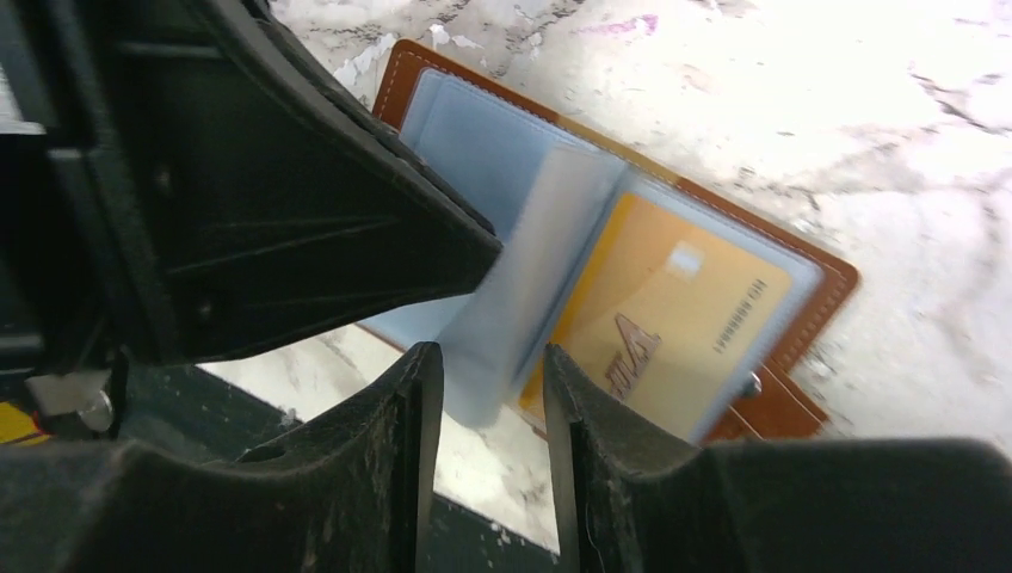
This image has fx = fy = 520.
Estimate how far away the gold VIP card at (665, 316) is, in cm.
15.6
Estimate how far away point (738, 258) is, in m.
0.149
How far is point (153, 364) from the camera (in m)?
0.105
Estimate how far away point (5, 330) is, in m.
0.084
